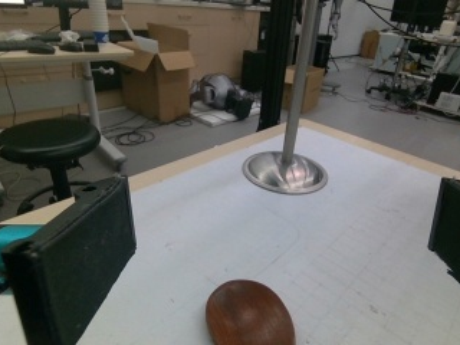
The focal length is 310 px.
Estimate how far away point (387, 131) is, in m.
2.618
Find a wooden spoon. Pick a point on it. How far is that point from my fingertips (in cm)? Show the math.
Where the fingertips would meet: pixel (278, 190), depth ≈ 11.2 cm
Wooden spoon: pixel (250, 314), depth ≈ 26.7 cm
Forward = object depth - fingertip depth = 26.7 - 11.2 = 15.5 cm
Right of the fingertips ≈ -0.9 cm
Down from the fingertips ≈ 11.6 cm
Straight-line distance = sqrt(forward^2 + right^2 + down^2) = sqrt(15.5^2 + (-0.9)^2 + 11.6^2) = 19.4 cm
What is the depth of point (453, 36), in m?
3.162
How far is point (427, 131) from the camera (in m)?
2.705
